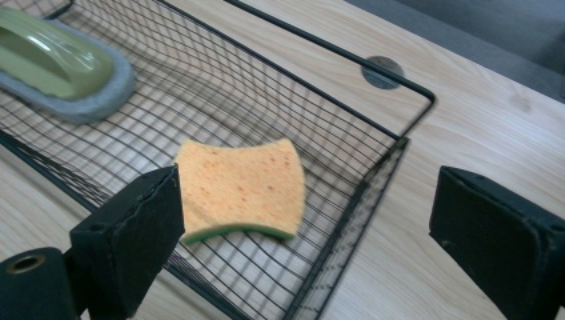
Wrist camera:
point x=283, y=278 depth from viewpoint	0.214 m
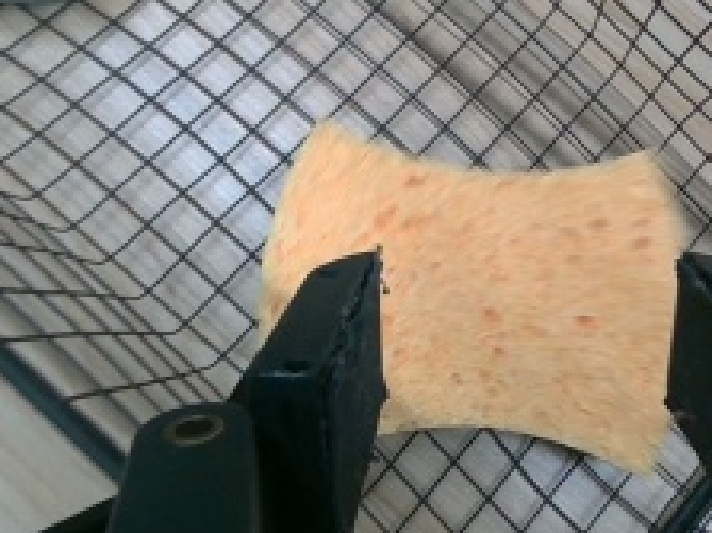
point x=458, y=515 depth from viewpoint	0.180 m
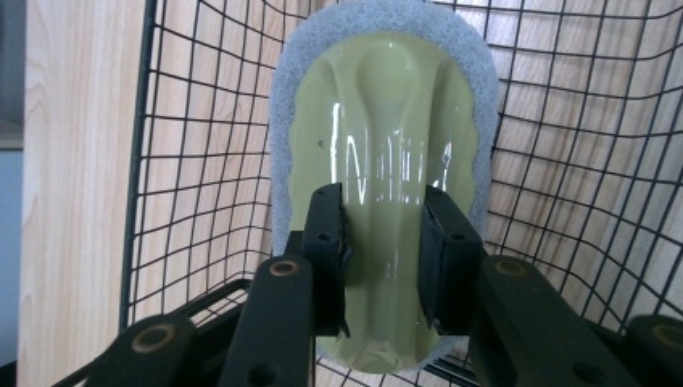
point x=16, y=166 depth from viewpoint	1.064 m
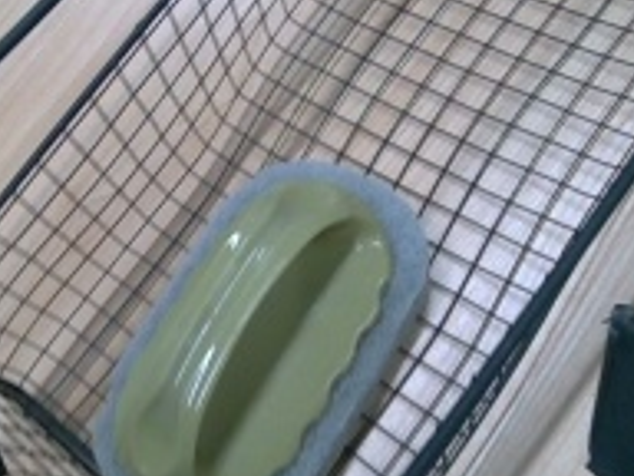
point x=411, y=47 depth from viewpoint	0.297 m
